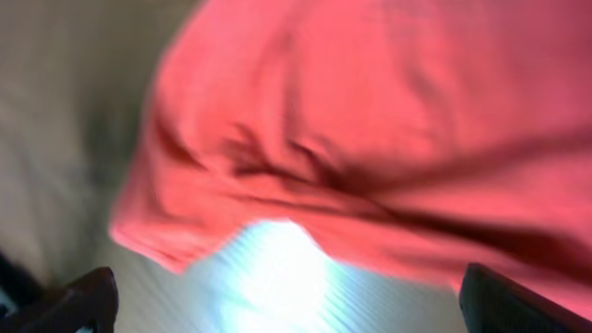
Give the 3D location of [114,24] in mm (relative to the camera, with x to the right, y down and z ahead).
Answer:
(-186, -146, 351)

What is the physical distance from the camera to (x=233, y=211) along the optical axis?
0.32 m

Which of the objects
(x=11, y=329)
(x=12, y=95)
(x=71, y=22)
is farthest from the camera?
(x=12, y=95)

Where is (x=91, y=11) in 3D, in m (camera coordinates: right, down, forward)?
(-0.217, -0.164, 0.360)

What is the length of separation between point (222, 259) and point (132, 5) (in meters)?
0.27

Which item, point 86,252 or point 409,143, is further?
point 86,252

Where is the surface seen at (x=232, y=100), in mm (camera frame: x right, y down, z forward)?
(-57, -58, 310)

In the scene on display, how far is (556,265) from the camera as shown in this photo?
0.24 m

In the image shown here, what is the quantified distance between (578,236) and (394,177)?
124 mm

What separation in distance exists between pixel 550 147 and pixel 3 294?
588mm

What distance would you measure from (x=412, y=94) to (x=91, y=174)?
0.34m

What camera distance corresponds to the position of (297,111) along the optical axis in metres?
0.29

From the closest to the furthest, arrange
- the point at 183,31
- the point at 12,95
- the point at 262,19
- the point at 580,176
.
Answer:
the point at 580,176 < the point at 262,19 < the point at 183,31 < the point at 12,95

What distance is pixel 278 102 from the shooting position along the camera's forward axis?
297 mm

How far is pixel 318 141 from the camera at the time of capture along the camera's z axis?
0.29 m

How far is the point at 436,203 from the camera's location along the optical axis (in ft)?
0.87

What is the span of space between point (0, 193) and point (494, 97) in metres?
0.56

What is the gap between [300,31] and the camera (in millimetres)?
285

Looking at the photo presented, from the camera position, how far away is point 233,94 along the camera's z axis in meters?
0.31

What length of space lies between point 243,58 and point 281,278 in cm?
19.7

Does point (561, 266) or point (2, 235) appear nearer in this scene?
point (561, 266)

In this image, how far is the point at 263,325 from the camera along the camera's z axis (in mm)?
322
